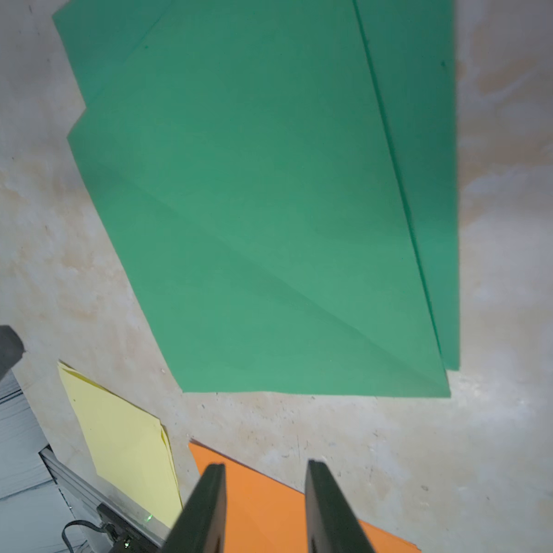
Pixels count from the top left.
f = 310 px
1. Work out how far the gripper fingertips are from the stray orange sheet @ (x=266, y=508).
0.206 m
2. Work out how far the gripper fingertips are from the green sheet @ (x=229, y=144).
0.128 m
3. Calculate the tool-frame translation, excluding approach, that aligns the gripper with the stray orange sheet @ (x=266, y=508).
left by 0.004 m, then down by 0.183 m
